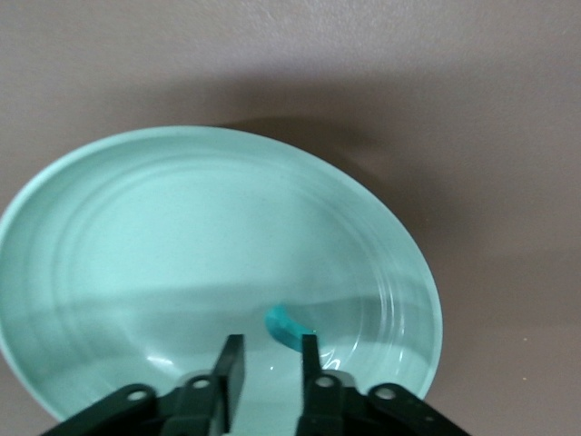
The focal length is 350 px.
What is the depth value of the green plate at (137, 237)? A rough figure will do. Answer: 16 cm
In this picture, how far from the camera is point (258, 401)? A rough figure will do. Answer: 20 cm
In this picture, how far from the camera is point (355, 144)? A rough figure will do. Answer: 15 cm
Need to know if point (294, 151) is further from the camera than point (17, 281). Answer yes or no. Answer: No
